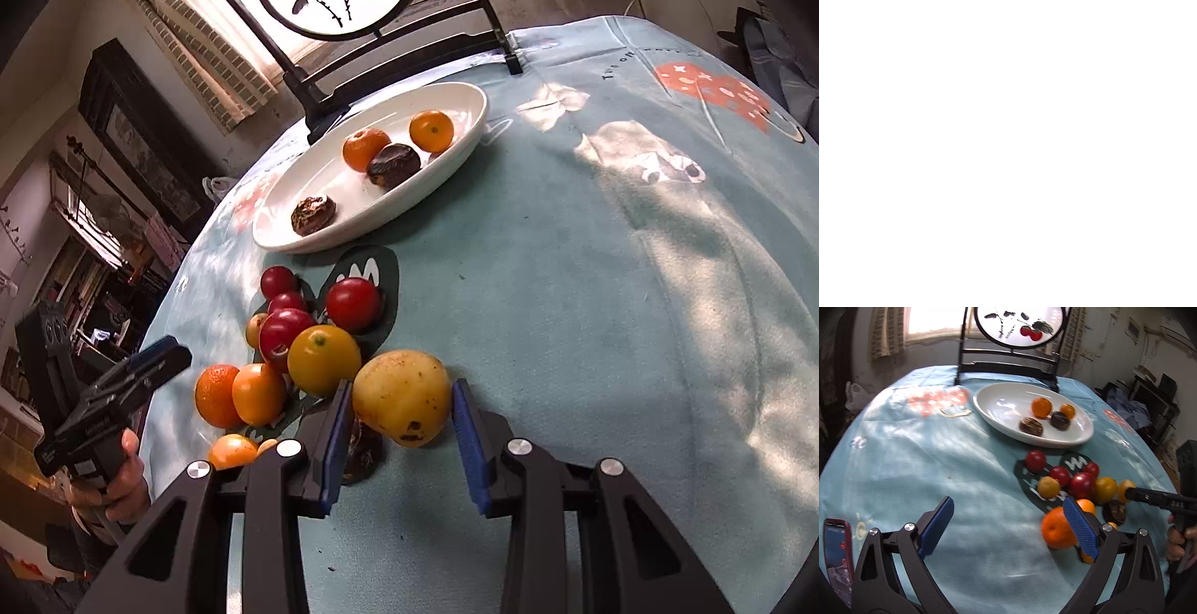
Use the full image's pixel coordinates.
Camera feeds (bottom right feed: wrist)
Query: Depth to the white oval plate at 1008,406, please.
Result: roughly 0.309 meters
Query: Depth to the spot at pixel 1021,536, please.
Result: roughly 0.136 meters
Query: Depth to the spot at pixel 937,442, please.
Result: roughly 0.204 meters
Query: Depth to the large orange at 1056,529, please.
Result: roughly 0.118 meters
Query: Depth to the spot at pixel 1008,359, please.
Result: roughly 0.929 meters
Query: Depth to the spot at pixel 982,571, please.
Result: roughly 0.104 meters
